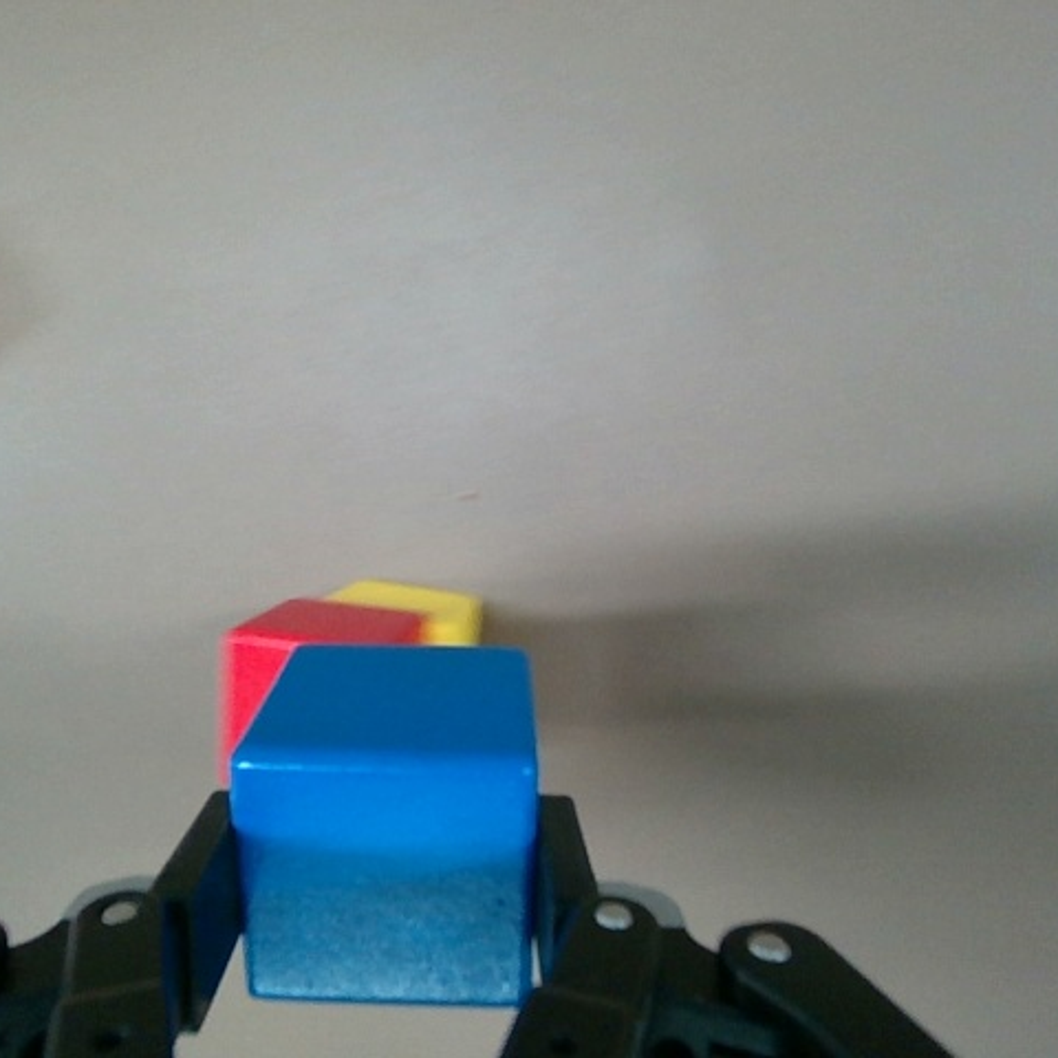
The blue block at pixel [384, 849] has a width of 50 millimeters.
